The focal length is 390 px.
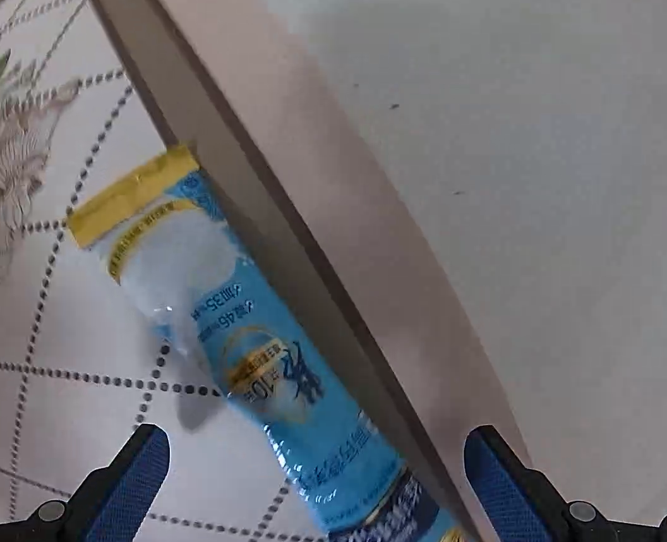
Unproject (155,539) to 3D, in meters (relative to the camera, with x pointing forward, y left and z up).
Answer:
(0.117, 0.071, -0.106)

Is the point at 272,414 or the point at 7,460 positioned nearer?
the point at 272,414

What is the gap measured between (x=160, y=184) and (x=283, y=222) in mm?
39

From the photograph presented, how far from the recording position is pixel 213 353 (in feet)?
0.303

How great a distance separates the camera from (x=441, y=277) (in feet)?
0.370

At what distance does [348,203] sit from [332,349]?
0.141ft

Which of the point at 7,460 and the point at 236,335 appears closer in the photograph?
the point at 236,335

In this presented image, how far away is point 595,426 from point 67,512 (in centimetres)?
16.5

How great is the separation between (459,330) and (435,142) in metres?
0.058

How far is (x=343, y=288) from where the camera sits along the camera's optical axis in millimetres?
113

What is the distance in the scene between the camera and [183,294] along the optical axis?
94 millimetres

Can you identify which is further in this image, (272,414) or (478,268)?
(478,268)

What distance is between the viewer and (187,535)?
0.382ft

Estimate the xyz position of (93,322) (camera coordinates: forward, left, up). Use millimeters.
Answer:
(116, 83, -16)

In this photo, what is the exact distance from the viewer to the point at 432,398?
113mm

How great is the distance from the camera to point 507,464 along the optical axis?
81 millimetres

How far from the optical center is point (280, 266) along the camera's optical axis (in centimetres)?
11.4

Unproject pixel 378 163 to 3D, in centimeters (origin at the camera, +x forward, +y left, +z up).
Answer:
(11.3, -1.3, 3.2)

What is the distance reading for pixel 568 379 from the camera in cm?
11.2

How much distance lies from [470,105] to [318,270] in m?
0.072

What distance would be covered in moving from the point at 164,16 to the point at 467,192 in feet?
0.411
